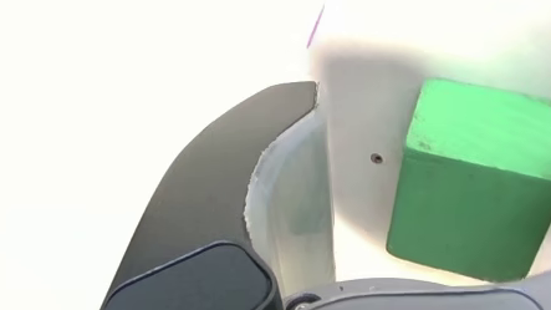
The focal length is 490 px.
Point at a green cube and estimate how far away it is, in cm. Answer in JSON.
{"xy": [476, 181], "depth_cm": 12.4}
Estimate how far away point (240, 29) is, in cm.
16.6
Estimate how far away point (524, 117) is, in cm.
13.8
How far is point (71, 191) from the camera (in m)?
0.249
